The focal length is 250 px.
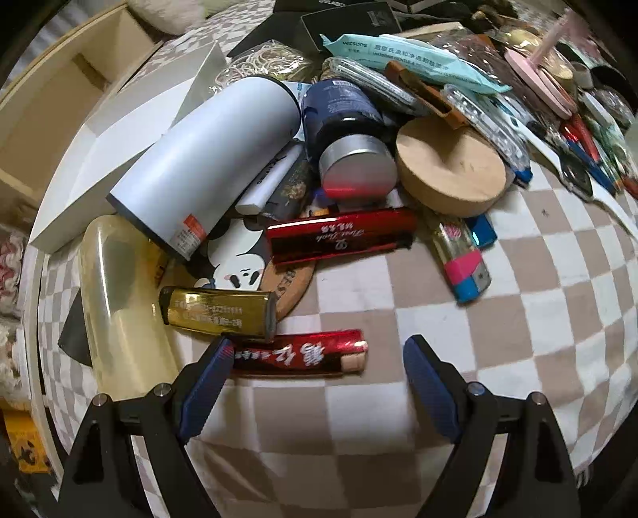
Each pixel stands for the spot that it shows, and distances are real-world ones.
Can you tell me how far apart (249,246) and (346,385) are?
0.303 ft

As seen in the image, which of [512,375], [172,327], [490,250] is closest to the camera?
[512,375]

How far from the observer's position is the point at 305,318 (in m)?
0.126

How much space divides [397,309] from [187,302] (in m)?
0.112

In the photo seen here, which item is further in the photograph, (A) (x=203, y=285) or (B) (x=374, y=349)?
(A) (x=203, y=285)

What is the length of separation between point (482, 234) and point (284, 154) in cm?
12.8

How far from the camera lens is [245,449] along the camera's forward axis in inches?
4.21

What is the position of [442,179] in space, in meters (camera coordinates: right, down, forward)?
(0.062, -0.046, 0.104)

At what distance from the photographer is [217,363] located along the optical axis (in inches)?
3.58

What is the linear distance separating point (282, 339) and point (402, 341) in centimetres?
5.8

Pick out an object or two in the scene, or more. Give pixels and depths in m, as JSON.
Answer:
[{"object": "brown-and-white checked cloth", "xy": [518, 318], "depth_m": 0.096}, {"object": "gold lighter", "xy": [219, 312], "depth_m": 0.115}]

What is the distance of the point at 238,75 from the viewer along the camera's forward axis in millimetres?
163

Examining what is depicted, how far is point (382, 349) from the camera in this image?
0.363ft

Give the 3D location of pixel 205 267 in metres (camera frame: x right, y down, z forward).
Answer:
(-0.068, -0.004, 0.140)

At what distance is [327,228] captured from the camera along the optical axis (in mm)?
120

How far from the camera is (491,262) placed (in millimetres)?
111

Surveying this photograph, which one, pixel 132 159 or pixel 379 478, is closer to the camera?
pixel 379 478

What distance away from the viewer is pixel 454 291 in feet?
0.364
